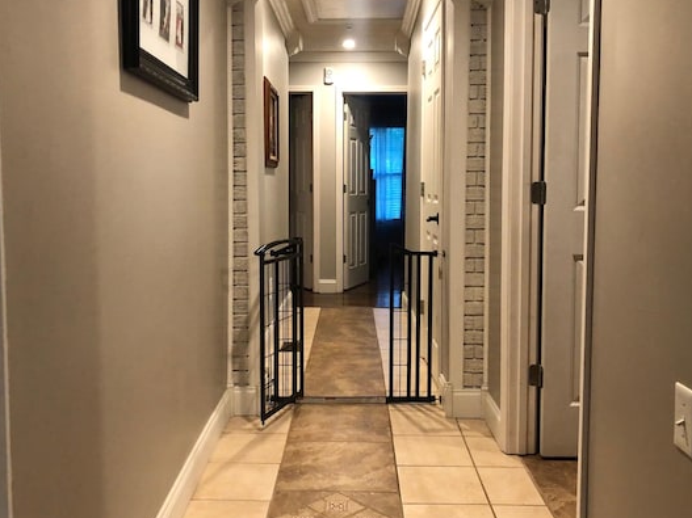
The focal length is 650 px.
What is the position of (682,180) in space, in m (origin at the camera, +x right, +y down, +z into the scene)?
(0.61, -0.14, 1.19)

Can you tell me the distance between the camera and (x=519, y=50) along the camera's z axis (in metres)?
2.64

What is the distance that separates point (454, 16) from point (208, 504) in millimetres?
2420

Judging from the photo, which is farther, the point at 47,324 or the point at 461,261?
the point at 461,261

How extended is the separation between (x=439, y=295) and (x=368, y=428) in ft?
3.82

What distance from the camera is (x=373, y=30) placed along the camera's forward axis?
5823 mm

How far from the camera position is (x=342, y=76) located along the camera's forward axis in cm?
662

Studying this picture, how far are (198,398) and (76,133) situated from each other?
1.49 meters

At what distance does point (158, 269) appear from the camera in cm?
198

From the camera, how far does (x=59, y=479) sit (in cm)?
128

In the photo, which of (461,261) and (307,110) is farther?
(307,110)

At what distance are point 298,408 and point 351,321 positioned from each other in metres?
2.16

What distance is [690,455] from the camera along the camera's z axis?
1148mm

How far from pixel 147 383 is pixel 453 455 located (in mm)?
1494

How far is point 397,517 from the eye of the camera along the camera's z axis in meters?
2.31

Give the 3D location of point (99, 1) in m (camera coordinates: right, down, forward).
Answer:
(-0.57, -0.59, 1.47)

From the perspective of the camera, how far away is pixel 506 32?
2.70 metres

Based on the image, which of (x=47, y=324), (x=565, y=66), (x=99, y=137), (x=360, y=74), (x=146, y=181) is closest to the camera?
(x=47, y=324)

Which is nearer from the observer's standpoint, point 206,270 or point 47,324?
point 47,324

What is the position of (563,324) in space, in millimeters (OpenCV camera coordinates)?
(903, 271, 2737)

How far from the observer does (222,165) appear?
3088 mm

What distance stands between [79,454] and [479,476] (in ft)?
5.66

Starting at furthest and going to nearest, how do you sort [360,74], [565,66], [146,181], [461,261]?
[360,74]
[461,261]
[565,66]
[146,181]
